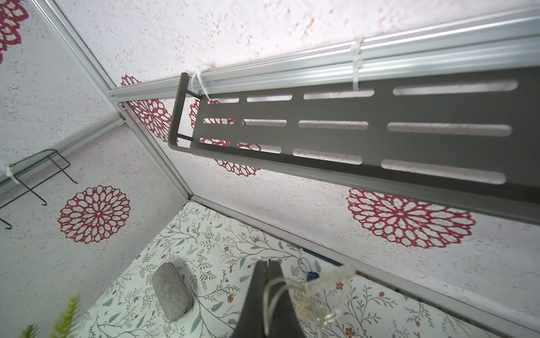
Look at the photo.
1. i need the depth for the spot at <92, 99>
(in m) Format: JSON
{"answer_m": 0.550}
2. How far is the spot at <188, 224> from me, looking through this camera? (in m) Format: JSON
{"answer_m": 0.686}
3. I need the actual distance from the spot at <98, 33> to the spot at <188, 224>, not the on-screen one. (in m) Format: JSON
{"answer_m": 0.556}
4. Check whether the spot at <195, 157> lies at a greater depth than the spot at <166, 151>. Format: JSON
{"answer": false}
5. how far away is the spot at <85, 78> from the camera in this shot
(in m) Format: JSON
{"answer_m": 0.530}
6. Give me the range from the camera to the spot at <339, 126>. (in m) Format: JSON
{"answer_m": 0.204}
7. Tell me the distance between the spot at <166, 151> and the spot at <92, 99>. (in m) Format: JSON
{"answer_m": 0.238}
